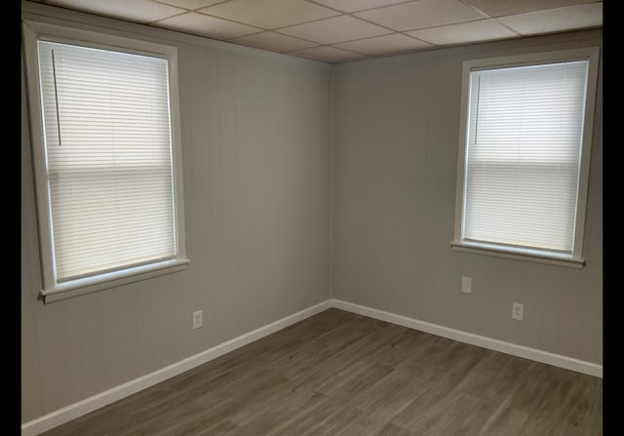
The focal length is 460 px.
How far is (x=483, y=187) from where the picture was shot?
3.63 m

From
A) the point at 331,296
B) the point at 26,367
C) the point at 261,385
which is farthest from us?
the point at 331,296

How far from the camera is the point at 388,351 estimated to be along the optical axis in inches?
145

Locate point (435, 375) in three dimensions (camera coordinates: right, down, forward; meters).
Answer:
(0.88, 1.12, 3.31)

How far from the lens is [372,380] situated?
3.23 meters

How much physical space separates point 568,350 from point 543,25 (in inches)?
88.6

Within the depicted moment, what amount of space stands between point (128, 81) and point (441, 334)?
310cm

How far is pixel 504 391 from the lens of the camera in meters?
3.08

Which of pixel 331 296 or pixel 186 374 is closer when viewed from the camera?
pixel 186 374

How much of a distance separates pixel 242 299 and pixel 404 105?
83.2 inches

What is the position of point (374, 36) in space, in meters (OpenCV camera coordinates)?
(0.43, -1.24, 3.17)

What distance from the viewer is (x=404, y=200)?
13.2 ft

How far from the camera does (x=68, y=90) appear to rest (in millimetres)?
2598

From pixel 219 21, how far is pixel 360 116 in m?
1.78

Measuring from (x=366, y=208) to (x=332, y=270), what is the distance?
0.77m

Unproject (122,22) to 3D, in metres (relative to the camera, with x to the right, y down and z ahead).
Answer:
(-1.13, -1.16, 2.77)

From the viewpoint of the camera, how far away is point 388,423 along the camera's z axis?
273 centimetres

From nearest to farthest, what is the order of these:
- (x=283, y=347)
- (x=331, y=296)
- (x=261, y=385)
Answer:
(x=261, y=385) → (x=283, y=347) → (x=331, y=296)

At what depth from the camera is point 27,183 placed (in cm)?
245

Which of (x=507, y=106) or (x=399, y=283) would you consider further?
(x=399, y=283)

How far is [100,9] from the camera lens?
99.6 inches

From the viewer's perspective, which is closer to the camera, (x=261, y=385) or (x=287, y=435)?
(x=287, y=435)

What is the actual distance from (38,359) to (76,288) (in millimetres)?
427
